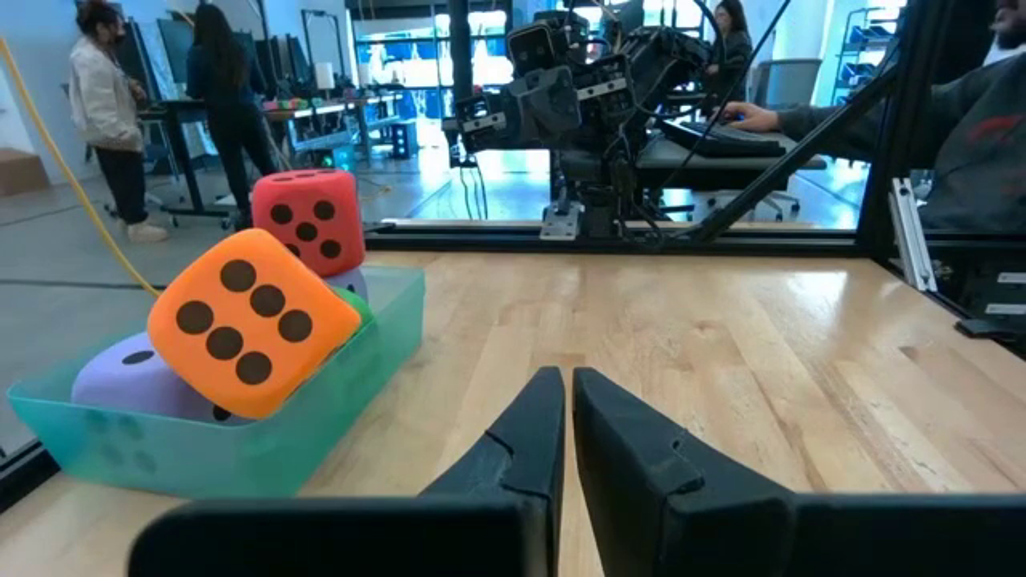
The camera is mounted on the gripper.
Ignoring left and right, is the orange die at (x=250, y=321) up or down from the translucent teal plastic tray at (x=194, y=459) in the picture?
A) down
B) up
B
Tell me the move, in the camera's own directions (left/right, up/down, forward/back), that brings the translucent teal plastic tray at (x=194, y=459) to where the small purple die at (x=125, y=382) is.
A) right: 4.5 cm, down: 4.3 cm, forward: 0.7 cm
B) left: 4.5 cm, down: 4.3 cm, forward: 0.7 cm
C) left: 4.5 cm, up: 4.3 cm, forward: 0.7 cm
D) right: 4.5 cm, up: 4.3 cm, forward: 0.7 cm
C
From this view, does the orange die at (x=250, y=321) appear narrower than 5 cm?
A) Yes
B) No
B
